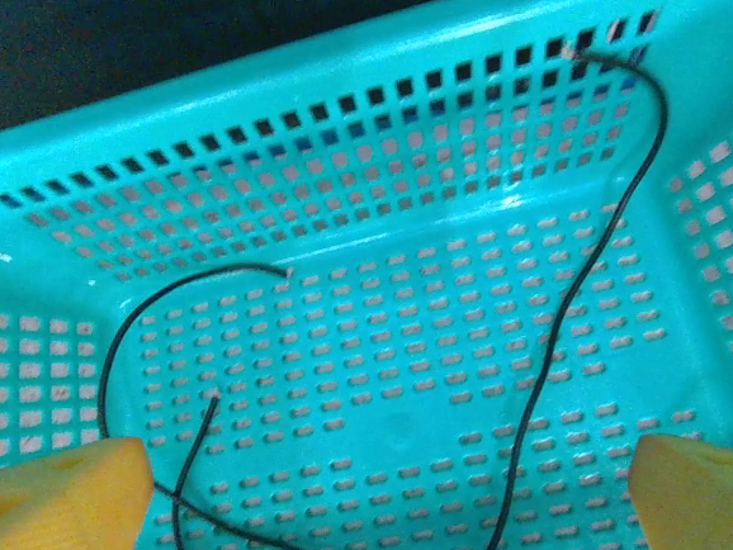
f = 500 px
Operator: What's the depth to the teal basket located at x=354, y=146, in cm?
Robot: Somewhere near 19.7 centimetres.
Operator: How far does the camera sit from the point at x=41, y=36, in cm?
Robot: Somewhere near 20.5 centimetres.
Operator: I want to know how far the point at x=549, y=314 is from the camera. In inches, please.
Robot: Looks like 9.0 inches.
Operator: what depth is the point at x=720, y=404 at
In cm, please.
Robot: Its depth is about 20.3 centimetres.
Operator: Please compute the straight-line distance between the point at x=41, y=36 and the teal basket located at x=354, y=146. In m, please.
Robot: Approximately 0.136 metres.
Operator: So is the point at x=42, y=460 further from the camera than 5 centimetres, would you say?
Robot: yes
